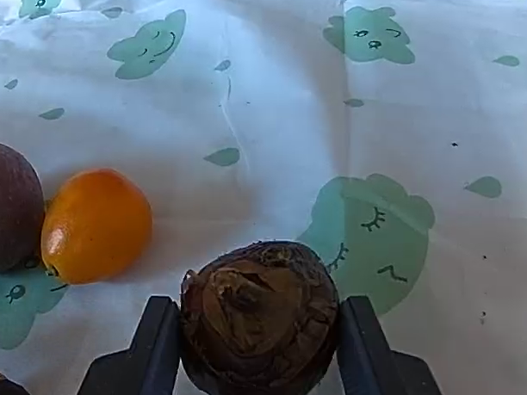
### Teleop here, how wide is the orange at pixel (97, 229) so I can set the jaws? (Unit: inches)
1.6

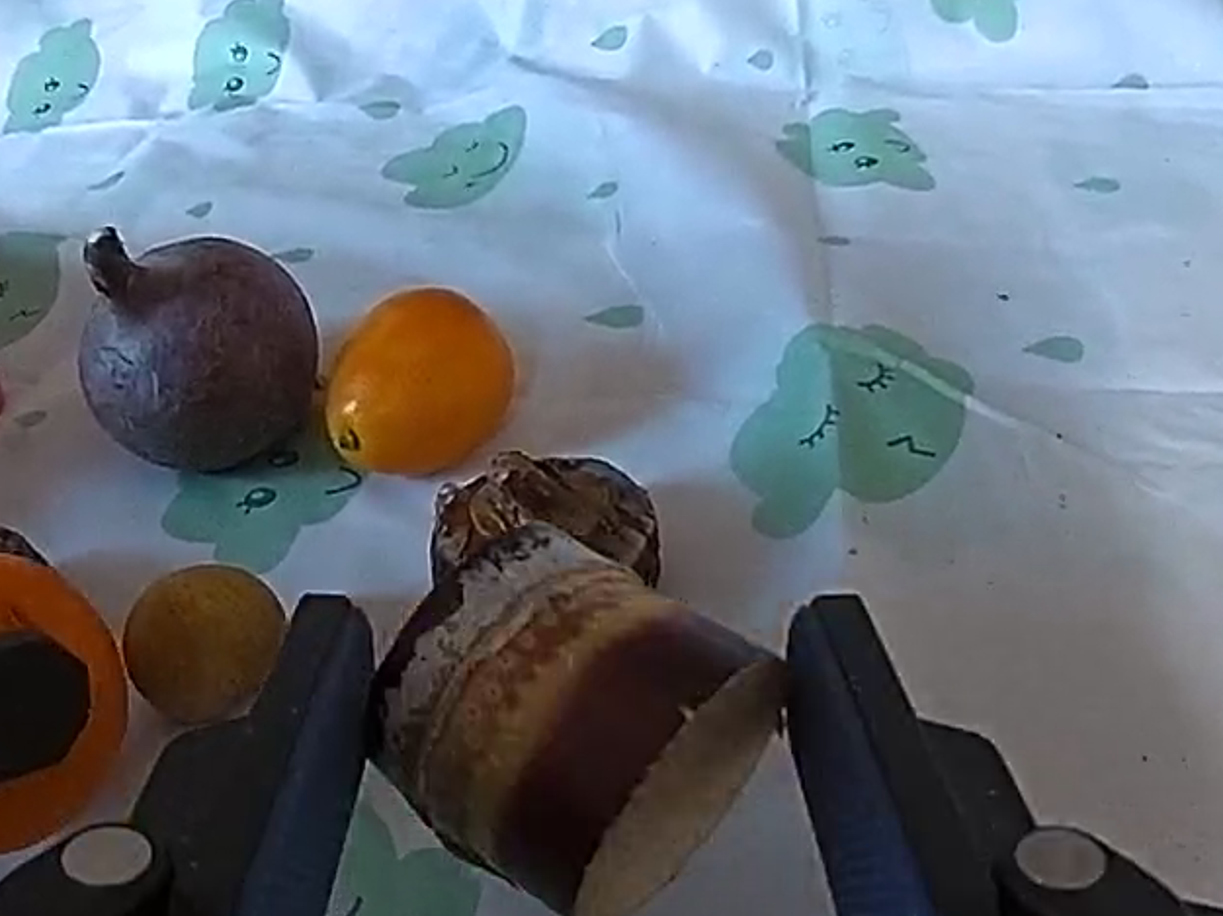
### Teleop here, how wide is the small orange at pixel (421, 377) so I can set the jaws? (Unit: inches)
1.4

